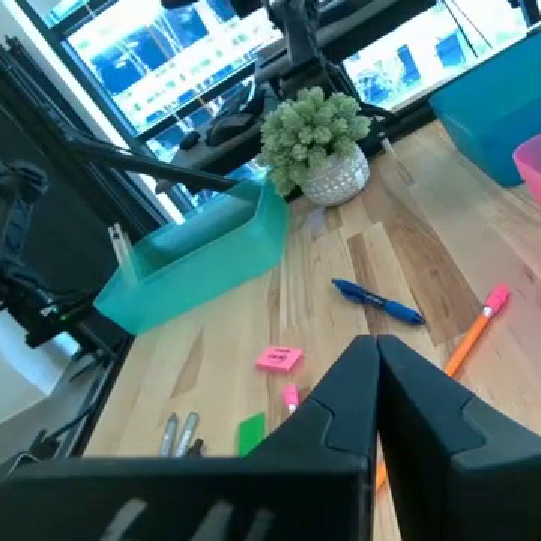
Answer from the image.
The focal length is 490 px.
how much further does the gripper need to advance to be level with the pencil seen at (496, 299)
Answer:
21.9cm.
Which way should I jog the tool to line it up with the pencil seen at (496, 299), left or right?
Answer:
Right.
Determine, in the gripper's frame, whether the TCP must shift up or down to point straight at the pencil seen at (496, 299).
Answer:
Down.
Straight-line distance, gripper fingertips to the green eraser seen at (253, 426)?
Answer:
29.6cm.
